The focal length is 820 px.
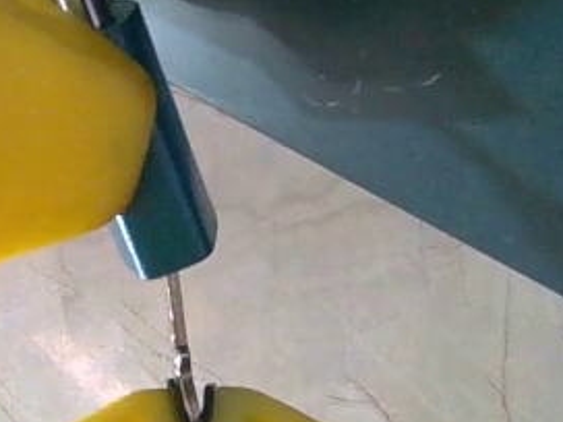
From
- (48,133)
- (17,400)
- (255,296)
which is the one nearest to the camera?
(48,133)

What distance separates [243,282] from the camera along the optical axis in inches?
6.75

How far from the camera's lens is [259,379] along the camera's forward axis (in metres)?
0.169

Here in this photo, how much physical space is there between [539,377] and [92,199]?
0.101m

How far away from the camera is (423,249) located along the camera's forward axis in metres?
0.158

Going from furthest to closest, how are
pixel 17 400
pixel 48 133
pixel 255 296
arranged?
1. pixel 17 400
2. pixel 255 296
3. pixel 48 133

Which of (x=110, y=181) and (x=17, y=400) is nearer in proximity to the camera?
(x=110, y=181)

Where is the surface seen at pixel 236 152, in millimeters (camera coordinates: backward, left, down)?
(-173, 10, -13)

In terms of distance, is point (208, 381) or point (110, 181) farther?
point (208, 381)

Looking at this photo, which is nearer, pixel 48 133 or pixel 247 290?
pixel 48 133

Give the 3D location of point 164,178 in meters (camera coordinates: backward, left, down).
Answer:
(-0.084, 0.012, -0.003)

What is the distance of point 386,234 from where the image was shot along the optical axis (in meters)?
0.161

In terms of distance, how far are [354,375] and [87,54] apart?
4.21 inches

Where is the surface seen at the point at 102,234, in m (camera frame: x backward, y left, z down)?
(-0.185, 0.041, 0.005)

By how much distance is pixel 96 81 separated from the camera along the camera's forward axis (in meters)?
0.071

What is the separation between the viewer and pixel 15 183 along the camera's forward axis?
68 millimetres

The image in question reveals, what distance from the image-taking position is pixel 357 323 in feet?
0.533

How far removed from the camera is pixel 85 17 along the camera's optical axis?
0.077 m

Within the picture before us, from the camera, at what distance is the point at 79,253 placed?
0.612ft

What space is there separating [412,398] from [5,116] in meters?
0.113

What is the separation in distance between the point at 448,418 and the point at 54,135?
0.109m

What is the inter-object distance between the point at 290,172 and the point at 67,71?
102mm

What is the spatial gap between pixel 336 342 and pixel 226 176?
4.1cm
